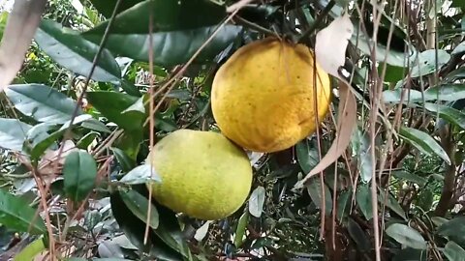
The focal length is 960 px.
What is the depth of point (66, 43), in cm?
92.8
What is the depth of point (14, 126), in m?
0.976
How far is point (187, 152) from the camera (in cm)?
87.0
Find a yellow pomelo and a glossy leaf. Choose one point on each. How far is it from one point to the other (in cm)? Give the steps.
Yellow pomelo: at (269, 95), depth ≈ 80.4 cm
Glossy leaf: at (172, 44), depth ≈ 81.7 cm
Difference across the image ≈ 9.3 cm
Depth difference = 81.7 − 80.4 = 1.3 cm
Distance = √(difference across the image² + depth difference²) = √(9.3² + 1.3²) = 9.4 cm
